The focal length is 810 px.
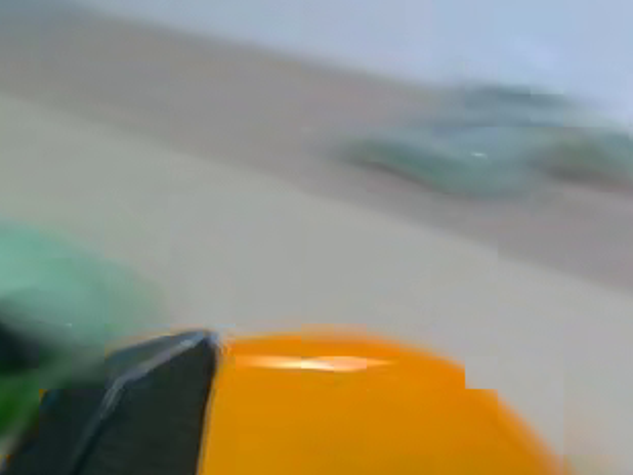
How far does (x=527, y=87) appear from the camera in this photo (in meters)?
0.573

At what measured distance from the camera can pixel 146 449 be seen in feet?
0.254

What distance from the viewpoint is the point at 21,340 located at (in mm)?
368

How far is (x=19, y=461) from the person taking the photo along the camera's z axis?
0.067 metres

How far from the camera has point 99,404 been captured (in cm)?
7.2

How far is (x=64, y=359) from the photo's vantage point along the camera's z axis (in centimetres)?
35.3

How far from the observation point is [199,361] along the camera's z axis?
95 mm
